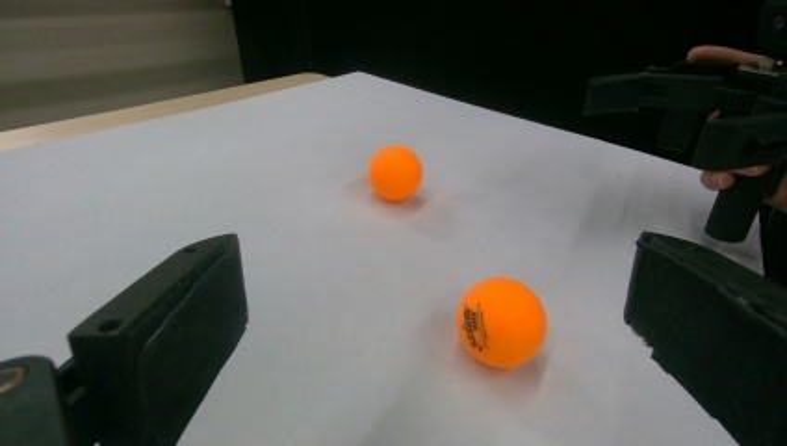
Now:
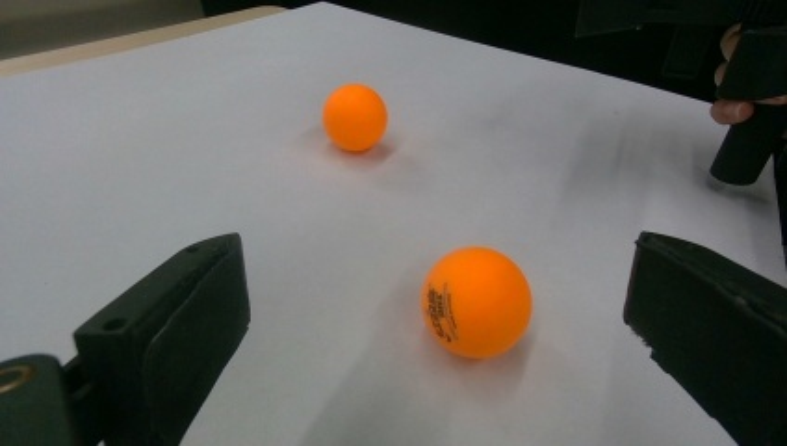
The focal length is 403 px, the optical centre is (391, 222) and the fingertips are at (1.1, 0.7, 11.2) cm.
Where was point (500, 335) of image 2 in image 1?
[522, 347]
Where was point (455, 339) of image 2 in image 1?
[486, 348]
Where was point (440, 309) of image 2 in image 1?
[474, 324]
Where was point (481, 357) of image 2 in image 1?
[506, 367]
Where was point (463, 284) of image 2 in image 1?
[492, 304]
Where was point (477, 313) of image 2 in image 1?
[504, 326]
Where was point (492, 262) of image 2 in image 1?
[515, 289]
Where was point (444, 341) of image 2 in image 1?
[476, 350]
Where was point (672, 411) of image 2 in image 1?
[672, 416]
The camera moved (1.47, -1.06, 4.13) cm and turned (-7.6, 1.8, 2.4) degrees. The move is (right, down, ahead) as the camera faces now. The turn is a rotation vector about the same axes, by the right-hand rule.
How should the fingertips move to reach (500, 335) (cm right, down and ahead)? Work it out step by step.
Same point in image 1: (522, 347)
Lens distortion: small
With the camera's turn undone = (522, 347) rotated by (7.6, -1.8, -2.4) degrees = (508, 284)
Parallax in y = 284 − 335 = -51 px
Pixels from centre = 284 − 222 = 62 px
Depth = (focal length × move down − pixels from centre × move ahead) / parallax = (403 × (-1.06) − 62 × 4.13) / (-51) = (-427.18 − 256.06) / (-51) = -683.24 / (-51) = 13.4 cm
Right of the camera = (x − centre x) × depth / focal length = (500 − 391) × 13.4 / 403 = 3.6 cm
Down from the camera = (y − centre y) × depth / focal length = (335 − 222) × 13.4 / 403 = 3.8 cm
Offset = (right, down, depth) − fingertips = (3.6, 3.8, 13.4) − (1.1, 0.7, 11.2) = (2.5, 3.1, 2.2) cm
Would closing now pinch that exact spot? no
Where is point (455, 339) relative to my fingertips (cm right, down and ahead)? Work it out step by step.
Same point in image 1: (486, 348)
Lens distortion: small
With the camera's turn undone = (486, 348) rotated by (7.6, -1.8, -2.4) degrees = (474, 287)
Parallax in y = 287 − 339 = -52 px
Pixels from centre = 287 − 222 = 65 px
Depth = (focal length × move down − pixels from centre × move ahead) / parallax = (403 × (-1.06) − 65 × 4.13) / (-52) = (-427.18 − 268.45) / (-52) = -695.63 / (-52) = 13.4 cm
Right of the camera = (x − centre x) × depth / focal length = (455 − 391) × 13.4 / 403 = 2.1 cm
Down from the camera = (y − centre y) × depth / focal length = (339 − 222) × 13.4 / 403 = 3.9 cm
Offset = (right, down, depth) − fingertips = (2.1, 3.9, 13.4) − (1.1, 0.7, 11.2) = (1.0, 3.2, 2.2) cm
Would closing now pinch that exact spot? no
